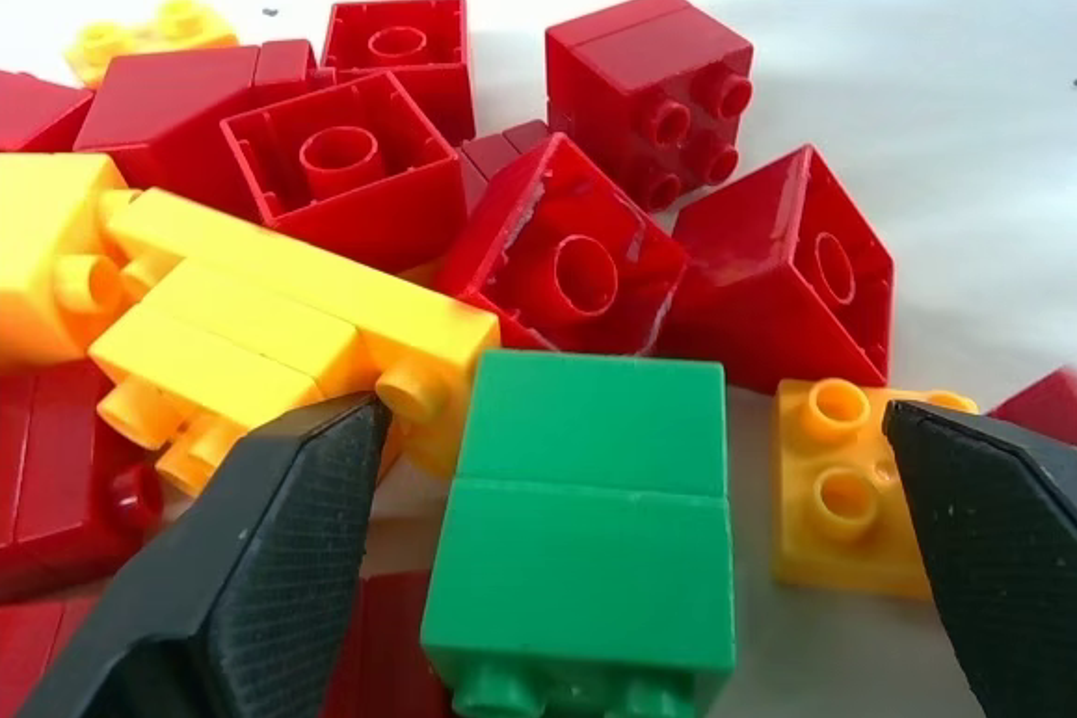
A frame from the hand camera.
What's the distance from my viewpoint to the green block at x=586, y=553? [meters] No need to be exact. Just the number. 0.08
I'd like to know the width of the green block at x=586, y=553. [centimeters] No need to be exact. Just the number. 3
